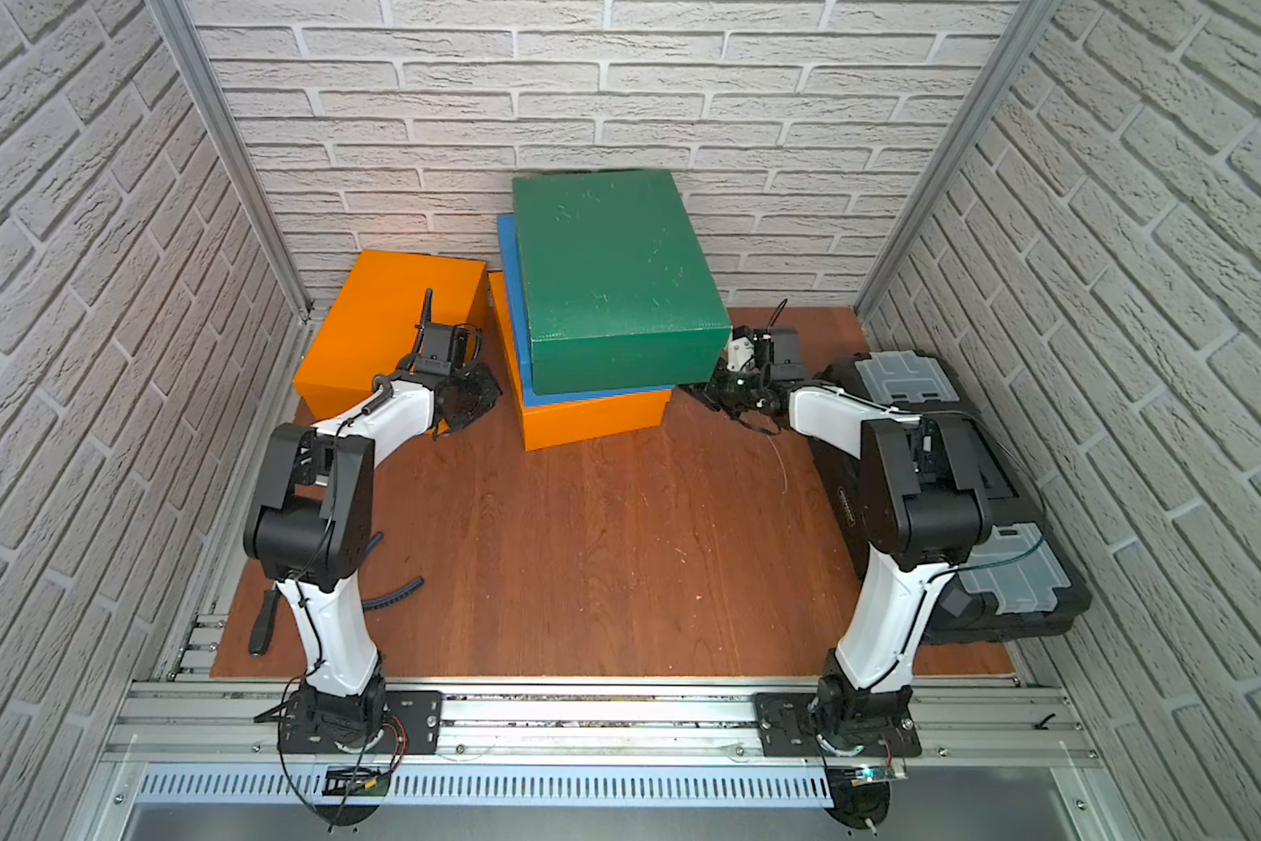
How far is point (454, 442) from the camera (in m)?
1.03
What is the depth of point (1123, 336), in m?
0.69
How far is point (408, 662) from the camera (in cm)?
80.7
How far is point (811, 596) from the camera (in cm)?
86.5
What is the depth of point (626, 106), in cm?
94.4
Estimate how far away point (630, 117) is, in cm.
96.0
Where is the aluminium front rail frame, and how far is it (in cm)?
(569, 745), 74.9 cm
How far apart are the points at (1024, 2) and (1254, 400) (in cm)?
59.5
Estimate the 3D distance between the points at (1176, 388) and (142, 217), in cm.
124.5
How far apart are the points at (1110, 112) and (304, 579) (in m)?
1.05
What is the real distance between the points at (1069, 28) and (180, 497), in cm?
140.0
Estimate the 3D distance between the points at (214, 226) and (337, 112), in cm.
27.2
